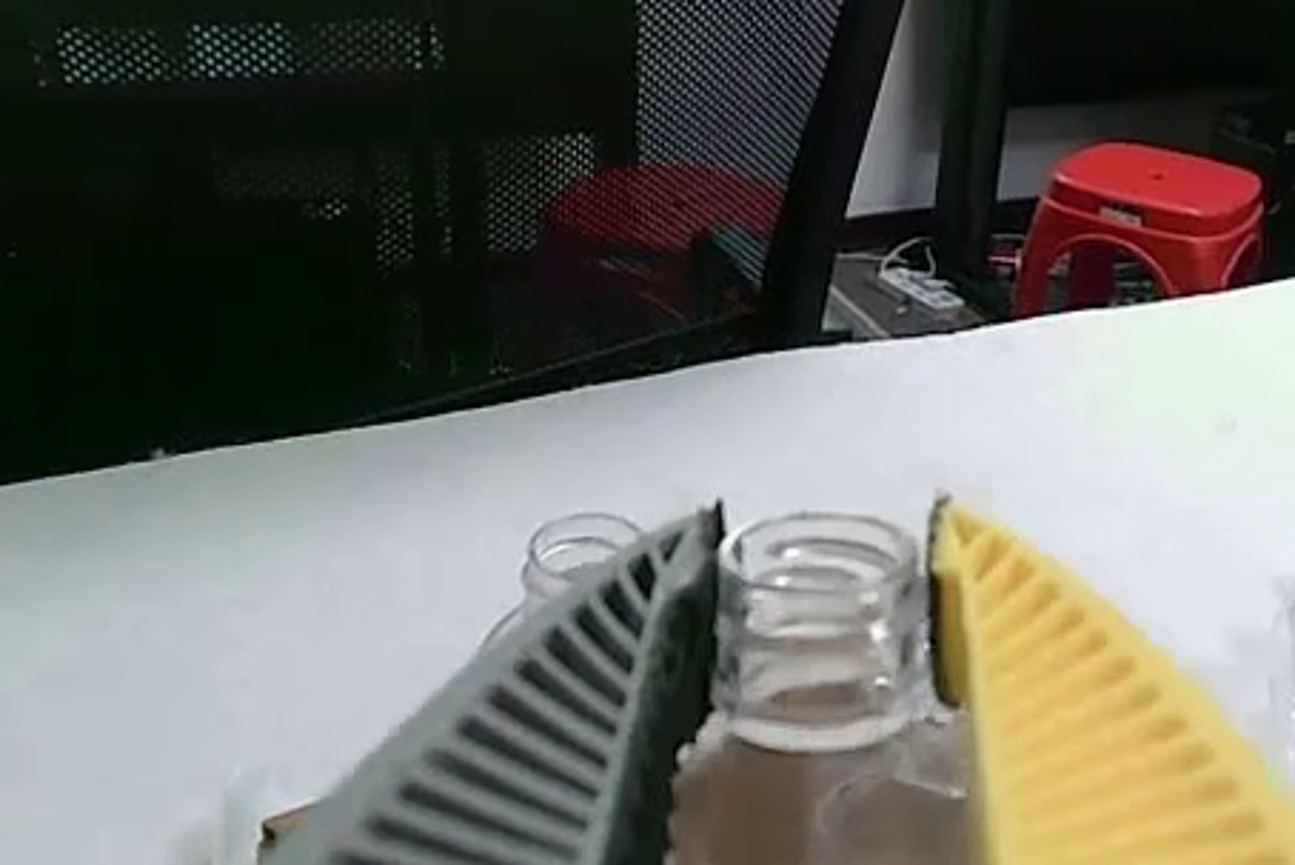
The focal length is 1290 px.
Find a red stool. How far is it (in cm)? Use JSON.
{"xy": [1176, 209], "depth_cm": 168.8}
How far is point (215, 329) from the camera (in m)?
0.501
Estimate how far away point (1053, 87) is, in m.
2.349
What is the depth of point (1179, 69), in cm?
241.3
